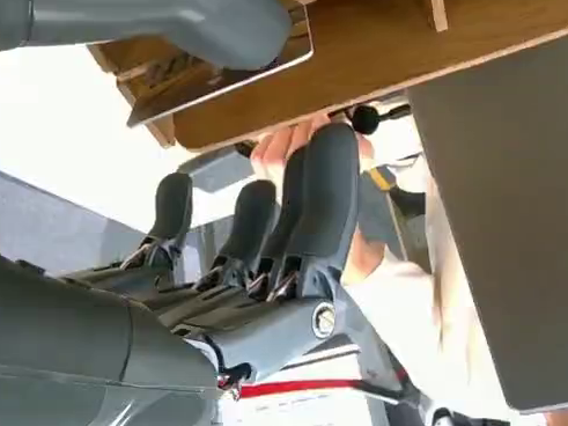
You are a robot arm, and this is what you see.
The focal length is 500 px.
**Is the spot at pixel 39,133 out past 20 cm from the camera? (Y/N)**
Y.

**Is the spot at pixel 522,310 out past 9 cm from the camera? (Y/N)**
Y.

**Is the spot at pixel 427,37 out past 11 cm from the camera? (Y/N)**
Y.

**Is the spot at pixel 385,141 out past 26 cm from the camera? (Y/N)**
Y.

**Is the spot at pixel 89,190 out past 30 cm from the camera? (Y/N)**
Y.

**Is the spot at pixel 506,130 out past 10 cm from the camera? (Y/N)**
Y.

